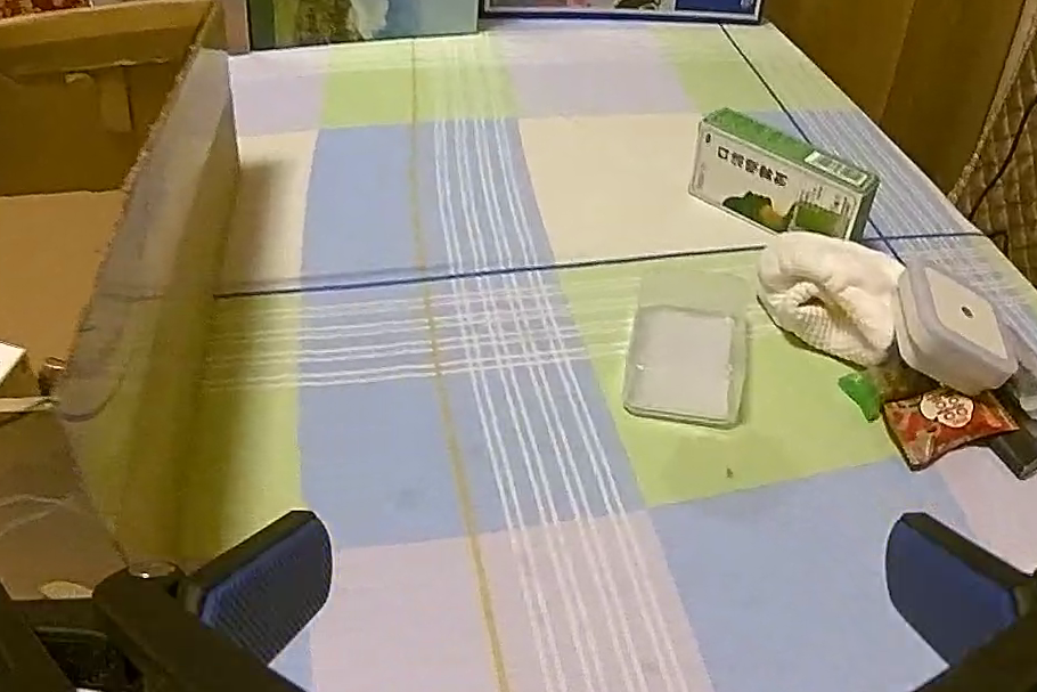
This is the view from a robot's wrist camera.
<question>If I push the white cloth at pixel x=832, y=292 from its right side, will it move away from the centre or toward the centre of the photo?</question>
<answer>toward the centre</answer>
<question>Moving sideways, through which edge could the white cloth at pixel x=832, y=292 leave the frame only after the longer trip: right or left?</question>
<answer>left</answer>
